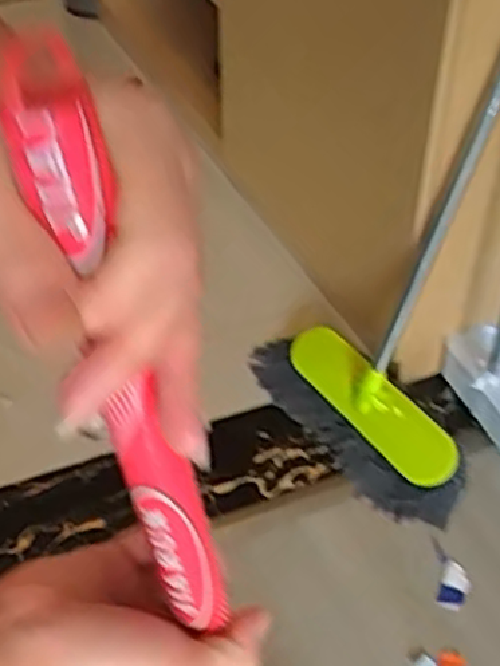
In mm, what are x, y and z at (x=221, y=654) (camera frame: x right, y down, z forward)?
(-10, 121, 315)

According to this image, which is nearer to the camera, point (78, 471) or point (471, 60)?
point (471, 60)

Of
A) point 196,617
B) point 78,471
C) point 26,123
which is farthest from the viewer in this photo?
point 78,471

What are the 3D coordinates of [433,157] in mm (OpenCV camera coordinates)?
(266, -253, 1243)

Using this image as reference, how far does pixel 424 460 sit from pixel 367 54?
0.64m

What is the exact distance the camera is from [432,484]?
132.7 cm

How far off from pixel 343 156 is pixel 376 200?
0.366 ft

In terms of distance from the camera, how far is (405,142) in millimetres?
1312

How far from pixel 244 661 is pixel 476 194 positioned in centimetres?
116.8

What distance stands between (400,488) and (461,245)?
1.366ft

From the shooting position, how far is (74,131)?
7.73 inches

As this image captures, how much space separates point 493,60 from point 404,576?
73.0 cm

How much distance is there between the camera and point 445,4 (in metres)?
1.10

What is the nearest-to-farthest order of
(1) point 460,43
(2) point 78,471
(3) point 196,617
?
1. (3) point 196,617
2. (1) point 460,43
3. (2) point 78,471

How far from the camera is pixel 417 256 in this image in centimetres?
139.1

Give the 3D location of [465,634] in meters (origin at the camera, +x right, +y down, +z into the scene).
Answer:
(0.299, 0.418, 1.166)

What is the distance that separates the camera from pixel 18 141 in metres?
0.19

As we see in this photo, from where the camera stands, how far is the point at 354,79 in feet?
4.58

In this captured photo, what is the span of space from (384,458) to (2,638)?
1.13m

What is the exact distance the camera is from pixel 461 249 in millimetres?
1431

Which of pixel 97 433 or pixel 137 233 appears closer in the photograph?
pixel 137 233

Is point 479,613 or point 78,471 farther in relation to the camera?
point 78,471

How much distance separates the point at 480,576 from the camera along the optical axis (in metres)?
1.28
